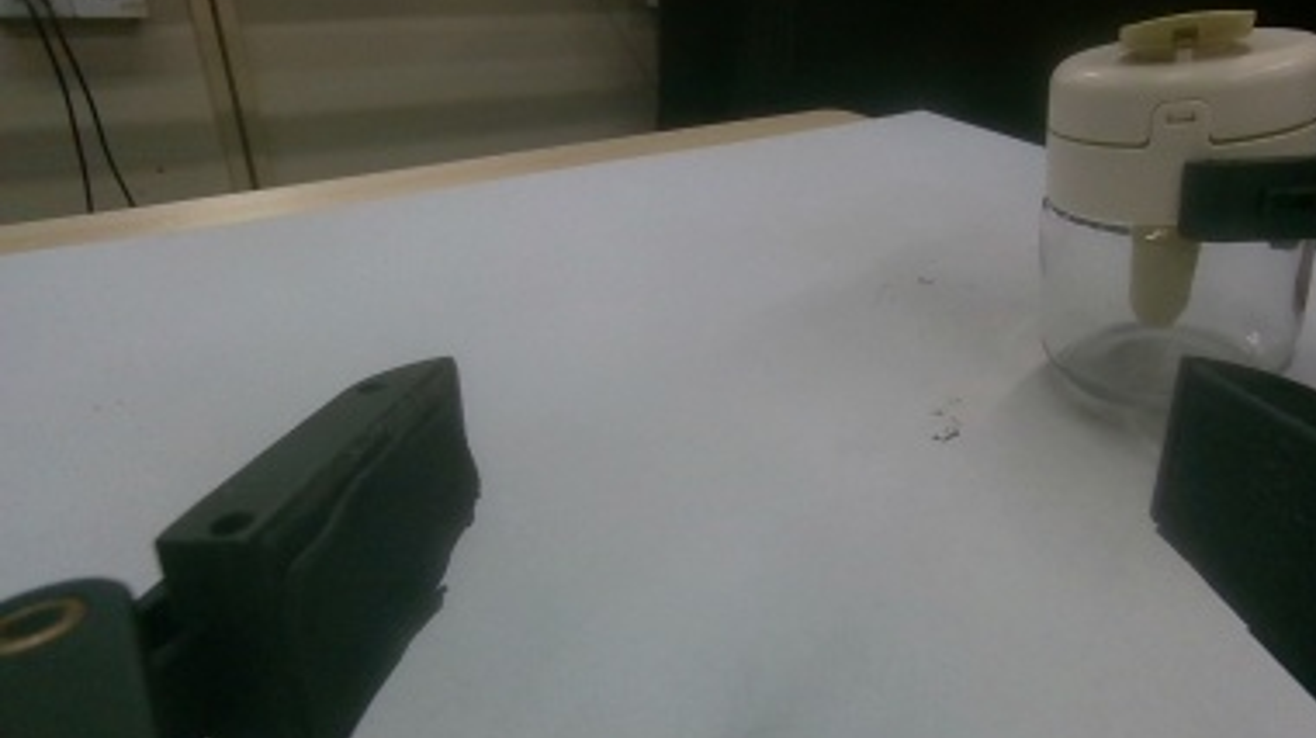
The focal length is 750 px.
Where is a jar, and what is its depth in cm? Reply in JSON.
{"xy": [1206, 88], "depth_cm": 21.5}
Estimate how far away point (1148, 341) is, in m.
0.251
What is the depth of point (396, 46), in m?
1.444
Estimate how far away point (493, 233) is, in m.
0.373
